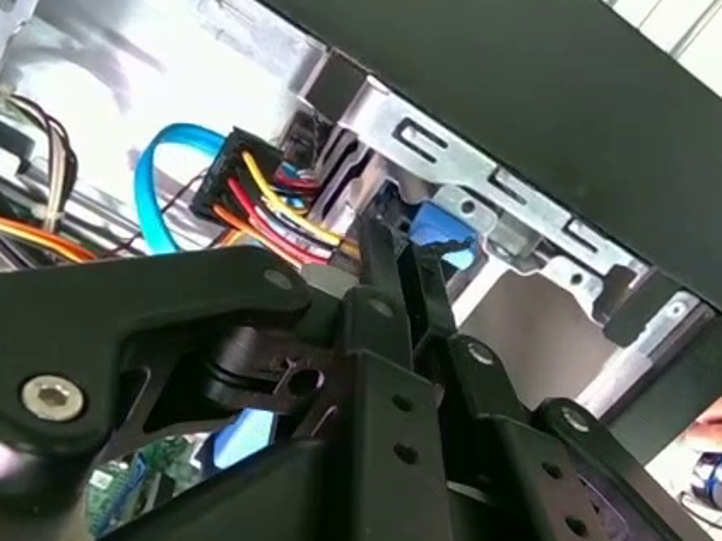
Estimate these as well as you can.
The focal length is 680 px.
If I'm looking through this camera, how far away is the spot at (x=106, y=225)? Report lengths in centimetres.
33.0 cm

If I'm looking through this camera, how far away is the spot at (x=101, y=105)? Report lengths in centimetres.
30.7 cm

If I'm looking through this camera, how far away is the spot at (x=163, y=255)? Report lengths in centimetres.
10.1 cm

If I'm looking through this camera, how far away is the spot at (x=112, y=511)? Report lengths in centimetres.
37.7 cm

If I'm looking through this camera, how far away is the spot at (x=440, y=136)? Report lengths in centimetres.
14.9 cm

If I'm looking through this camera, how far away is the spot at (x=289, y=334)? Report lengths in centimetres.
10.9 cm

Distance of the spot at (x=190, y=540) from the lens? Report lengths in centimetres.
6.4 cm

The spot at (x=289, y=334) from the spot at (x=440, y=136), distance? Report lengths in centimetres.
6.3 cm

